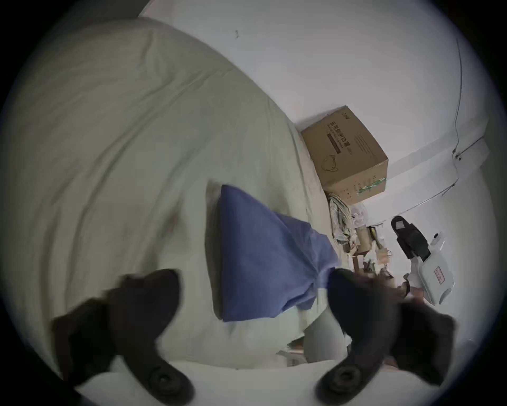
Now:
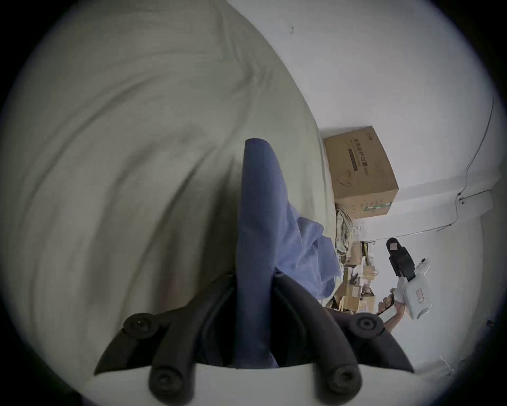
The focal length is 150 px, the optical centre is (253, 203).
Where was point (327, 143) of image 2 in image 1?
[305, 134]
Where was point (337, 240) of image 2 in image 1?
[335, 229]
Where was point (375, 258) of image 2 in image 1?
[386, 240]
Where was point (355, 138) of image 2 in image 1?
[331, 122]
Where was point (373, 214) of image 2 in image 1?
[370, 194]
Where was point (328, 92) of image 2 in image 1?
[291, 83]
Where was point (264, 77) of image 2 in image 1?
[197, 77]
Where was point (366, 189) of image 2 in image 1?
[354, 169]
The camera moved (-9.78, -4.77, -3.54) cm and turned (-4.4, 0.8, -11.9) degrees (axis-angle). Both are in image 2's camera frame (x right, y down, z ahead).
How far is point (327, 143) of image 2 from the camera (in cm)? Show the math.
Same point in image 1: (305, 134)
Lens distortion: too large to triangulate
Depth ≈ 113.6 cm
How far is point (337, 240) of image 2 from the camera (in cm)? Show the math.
Same point in image 1: (335, 229)
Lens distortion: too large to triangulate
Depth ≈ 76.2 cm
